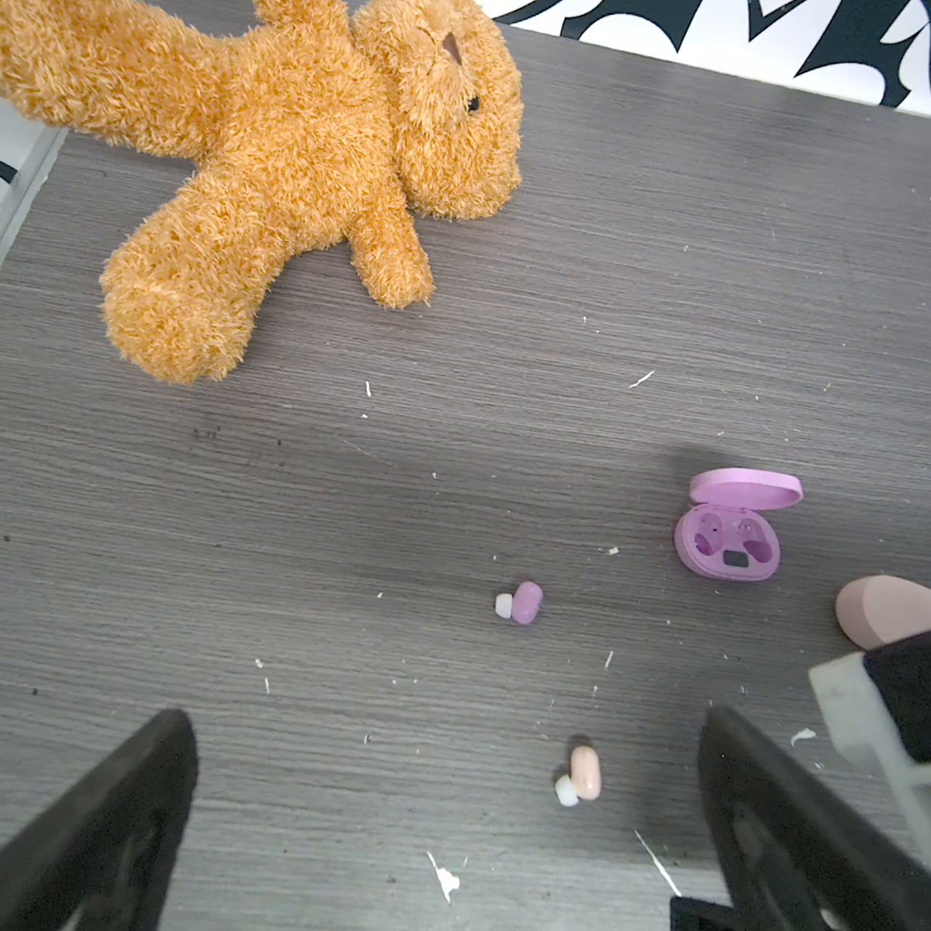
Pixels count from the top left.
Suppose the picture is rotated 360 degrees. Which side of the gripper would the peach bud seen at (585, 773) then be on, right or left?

right

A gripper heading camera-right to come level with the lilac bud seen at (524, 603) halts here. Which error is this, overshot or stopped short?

stopped short

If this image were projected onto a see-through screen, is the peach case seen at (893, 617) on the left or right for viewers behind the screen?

left

